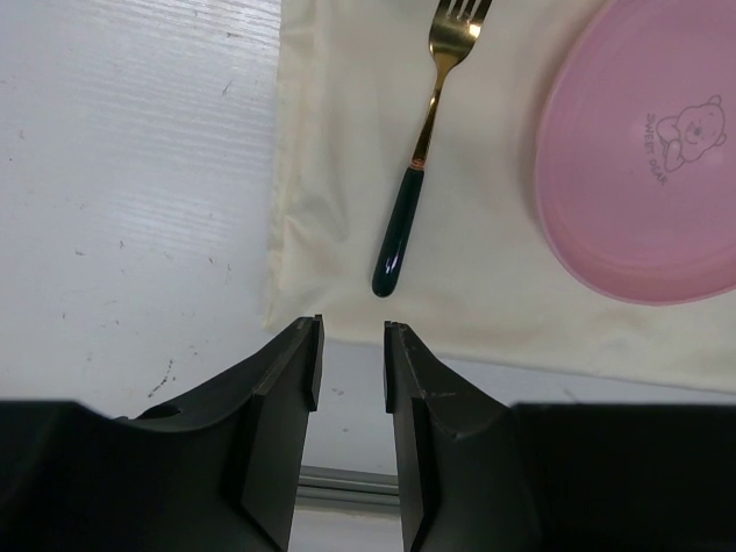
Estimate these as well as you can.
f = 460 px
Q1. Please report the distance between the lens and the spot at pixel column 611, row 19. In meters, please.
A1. 0.222

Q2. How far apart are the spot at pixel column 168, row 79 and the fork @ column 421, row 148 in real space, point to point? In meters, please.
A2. 0.135

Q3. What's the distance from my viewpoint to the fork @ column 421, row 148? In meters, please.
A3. 0.251

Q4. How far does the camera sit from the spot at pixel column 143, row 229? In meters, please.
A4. 0.264

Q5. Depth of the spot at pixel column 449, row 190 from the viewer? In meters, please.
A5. 0.264

